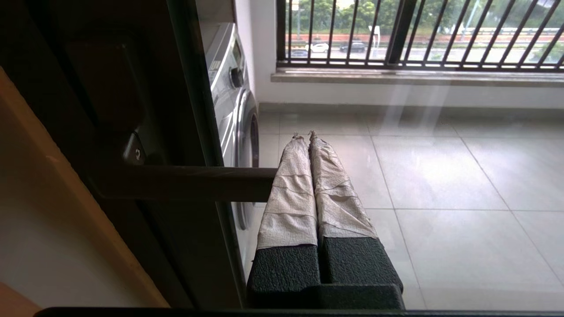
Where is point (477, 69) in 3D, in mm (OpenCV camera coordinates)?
(1381, -671, 1996)

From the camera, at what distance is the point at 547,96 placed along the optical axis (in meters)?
1.906

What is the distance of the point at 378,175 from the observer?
1623 mm

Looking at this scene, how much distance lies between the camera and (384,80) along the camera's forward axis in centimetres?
186.4

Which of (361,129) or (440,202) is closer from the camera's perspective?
(440,202)

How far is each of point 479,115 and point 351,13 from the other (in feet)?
3.745

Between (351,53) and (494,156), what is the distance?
3.650ft

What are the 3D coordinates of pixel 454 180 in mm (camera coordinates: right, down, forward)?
(970, 92, 1591)

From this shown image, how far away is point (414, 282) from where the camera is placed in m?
1.205

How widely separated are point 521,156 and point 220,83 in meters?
1.902

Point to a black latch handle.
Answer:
(176, 183)

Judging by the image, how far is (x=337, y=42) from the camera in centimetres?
191.6

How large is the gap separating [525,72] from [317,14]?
59.65 inches

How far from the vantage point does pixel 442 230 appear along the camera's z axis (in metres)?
1.380

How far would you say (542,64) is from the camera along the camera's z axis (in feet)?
6.360

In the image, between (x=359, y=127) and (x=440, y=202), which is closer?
(x=440, y=202)

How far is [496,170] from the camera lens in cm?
163.9
